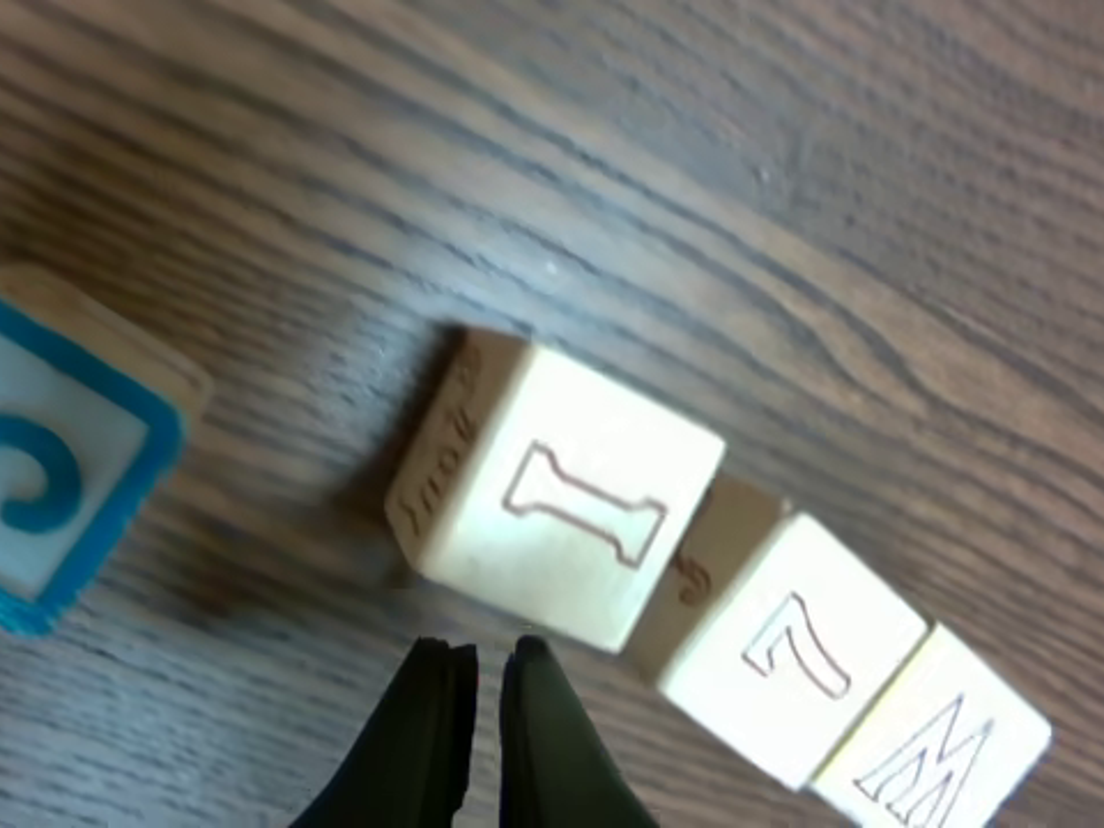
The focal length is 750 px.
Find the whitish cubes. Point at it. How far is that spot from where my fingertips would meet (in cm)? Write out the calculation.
Where the fingertips would meet: at (452, 680), depth ≈ 9.5 cm
Whitish cubes: at (734, 631), depth ≈ 9.5 cm
Forward = object depth - fingertip depth = 9.5 - 9.5 = 0.0 cm
Right of the fingertips ≈ 3.6 cm
Down from the fingertips ≈ -0.6 cm
Straight-line distance = √(forward² + right² + down²) = √(0.0² + 3.6² + (-0.6)²) = 3.6 cm
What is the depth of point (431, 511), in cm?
9.2
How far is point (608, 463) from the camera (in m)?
0.090
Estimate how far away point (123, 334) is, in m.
0.102
